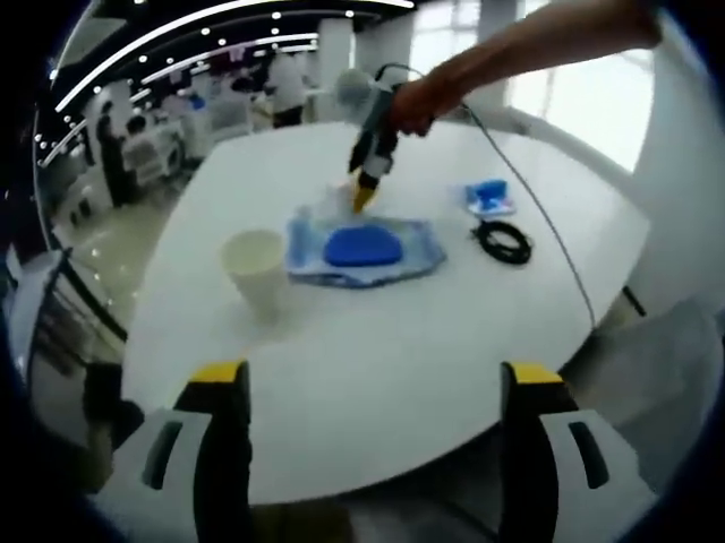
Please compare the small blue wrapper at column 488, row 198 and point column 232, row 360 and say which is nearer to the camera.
Of the small blue wrapper at column 488, row 198 and point column 232, row 360, the one in front from the camera's view is point column 232, row 360.
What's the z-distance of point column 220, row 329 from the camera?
Point column 220, row 329 has a depth from the camera of 0.234 m.
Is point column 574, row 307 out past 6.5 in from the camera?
Yes.
